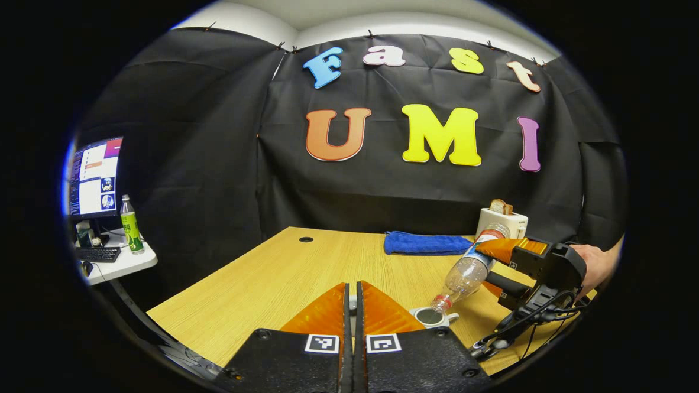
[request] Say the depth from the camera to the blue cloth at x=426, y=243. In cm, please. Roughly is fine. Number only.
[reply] 57
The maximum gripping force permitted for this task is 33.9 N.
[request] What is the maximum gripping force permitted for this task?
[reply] 33.9 N
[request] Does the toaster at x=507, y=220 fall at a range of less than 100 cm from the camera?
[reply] Yes.
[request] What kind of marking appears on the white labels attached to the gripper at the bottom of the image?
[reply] Black-and-white square fiducial markers
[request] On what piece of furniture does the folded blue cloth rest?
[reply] The wooden table
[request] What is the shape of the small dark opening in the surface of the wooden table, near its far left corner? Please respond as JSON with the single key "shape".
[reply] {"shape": "round"}
